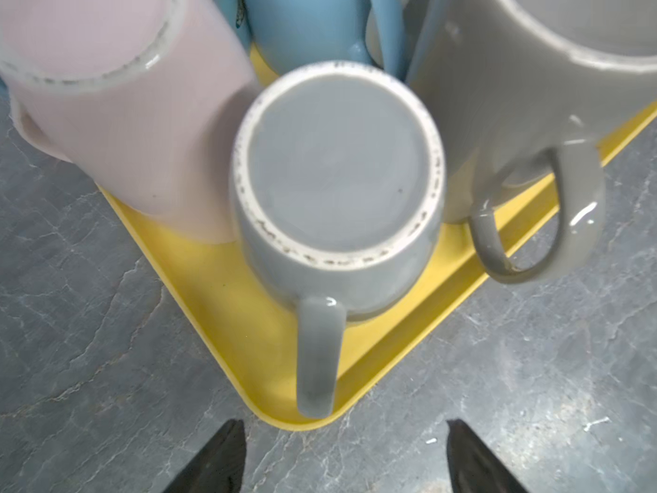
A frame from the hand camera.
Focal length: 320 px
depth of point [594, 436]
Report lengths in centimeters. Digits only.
16.0
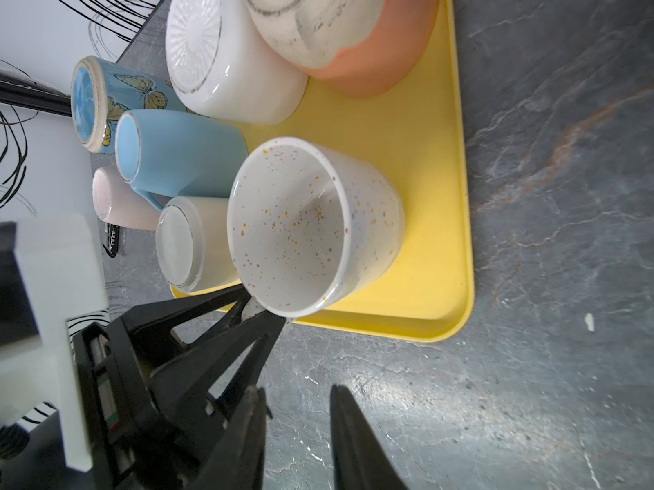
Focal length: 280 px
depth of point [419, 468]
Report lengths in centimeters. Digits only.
21.8
